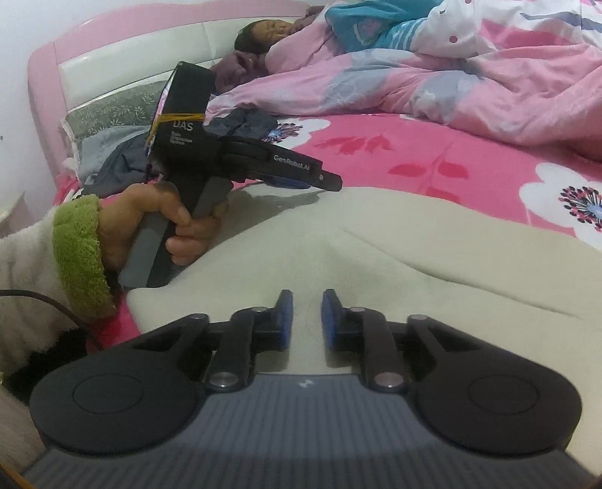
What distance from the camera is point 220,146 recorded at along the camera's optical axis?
203 millimetres

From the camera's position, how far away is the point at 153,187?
0.194 m

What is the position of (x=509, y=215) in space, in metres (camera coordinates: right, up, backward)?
(0.216, 0.020, -0.240)

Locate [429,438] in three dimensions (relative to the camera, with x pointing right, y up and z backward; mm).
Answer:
(22, -37, -37)

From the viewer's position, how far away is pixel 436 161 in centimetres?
36.1

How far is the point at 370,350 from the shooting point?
69mm

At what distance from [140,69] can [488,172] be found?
1.132m

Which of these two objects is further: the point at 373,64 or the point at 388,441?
the point at 373,64

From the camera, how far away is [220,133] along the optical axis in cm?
55.0

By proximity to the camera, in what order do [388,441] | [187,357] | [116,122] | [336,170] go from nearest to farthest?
[388,441] < [187,357] < [336,170] < [116,122]

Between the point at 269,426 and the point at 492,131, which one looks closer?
the point at 269,426

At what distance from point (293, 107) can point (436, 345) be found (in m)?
0.654

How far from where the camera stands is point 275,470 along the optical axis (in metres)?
0.033

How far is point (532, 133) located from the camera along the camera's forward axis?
0.326 metres

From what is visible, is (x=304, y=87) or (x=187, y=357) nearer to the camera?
(x=187, y=357)

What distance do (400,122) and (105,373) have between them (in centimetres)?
60.6

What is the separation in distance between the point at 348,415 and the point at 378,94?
0.679 metres

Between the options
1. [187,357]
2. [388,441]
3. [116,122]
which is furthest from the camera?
[116,122]

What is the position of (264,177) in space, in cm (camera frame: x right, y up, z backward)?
(-3.4, 4.6, -22.8)

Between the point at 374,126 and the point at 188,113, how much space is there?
17.02 inches

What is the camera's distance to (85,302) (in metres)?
0.170

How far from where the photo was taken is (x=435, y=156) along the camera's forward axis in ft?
1.238

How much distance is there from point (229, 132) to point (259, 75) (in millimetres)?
522
